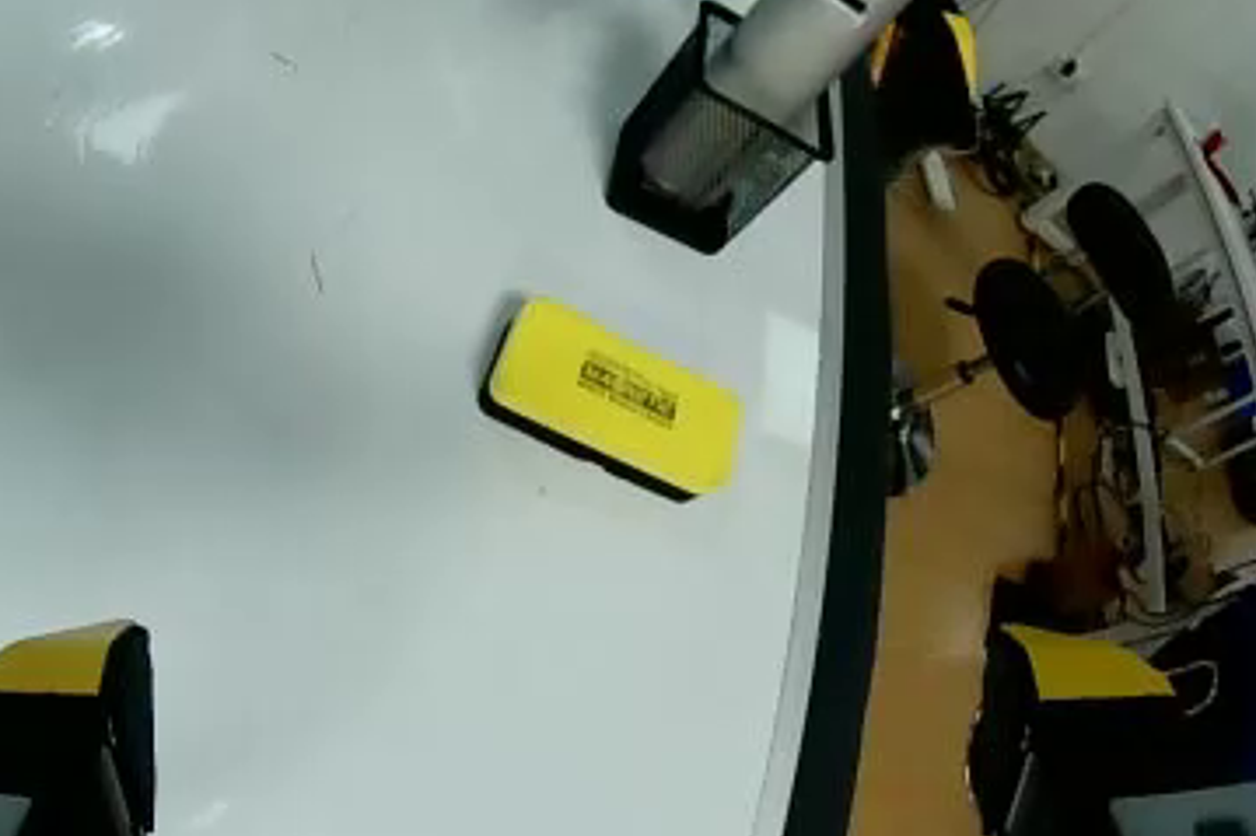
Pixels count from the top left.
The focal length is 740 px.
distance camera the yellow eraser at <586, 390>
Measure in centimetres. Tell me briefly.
30.4 cm, roughly.
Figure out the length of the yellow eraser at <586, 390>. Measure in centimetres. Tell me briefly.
11.4 cm end to end.
